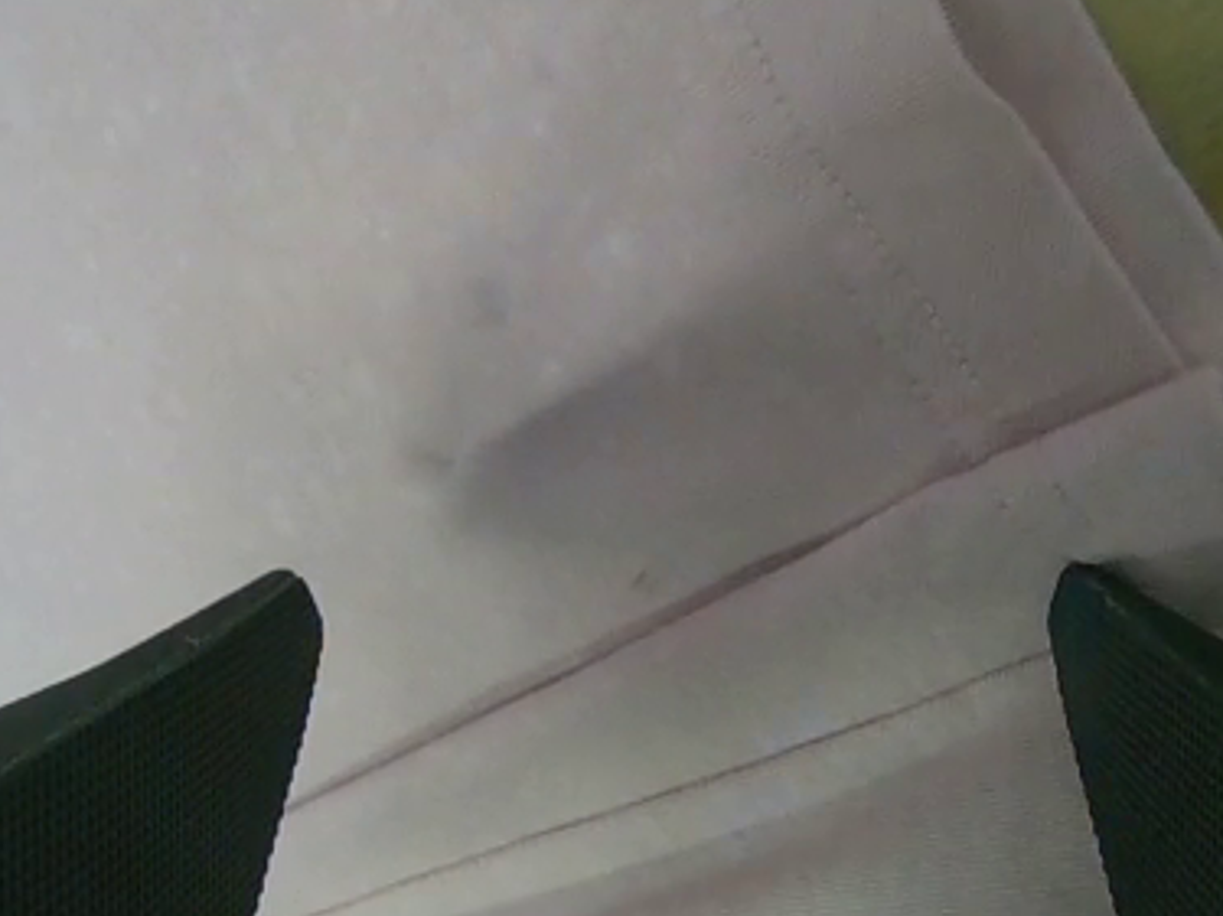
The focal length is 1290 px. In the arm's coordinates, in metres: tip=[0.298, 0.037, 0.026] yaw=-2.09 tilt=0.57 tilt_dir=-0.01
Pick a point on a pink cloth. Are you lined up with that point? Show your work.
Pink cloth: at (494, 138)
Spot straight below the gripper: (712, 551)
Offset right in the picture ≈ -0.025 m
Offset up in the picture ≈ 0.050 m
Picture right, in the arm's axes = (cos(yaw), sin(yaw)) = (cos(-2.09), sin(-2.09)) = (-0.496, -0.868)
Picture up, in the arm's axes = (-sin(yaw), cos(yaw)) = (0.868, -0.496)
Move = offset right × picture right + offset up × picture up = -0.025 × (-0.496, -0.868) + 0.050 × (0.868, -0.496) = (0.056, -0.003) m
Goal = tip + move = (0.298, 0.037) + (0.056, -0.003) = (0.354, 0.034) m
Length of the move = √(0.056² + (-0.003)²) = 0.056 m
Lined up (within 0.02 m)? 0.056 ≥ 0.02, so no
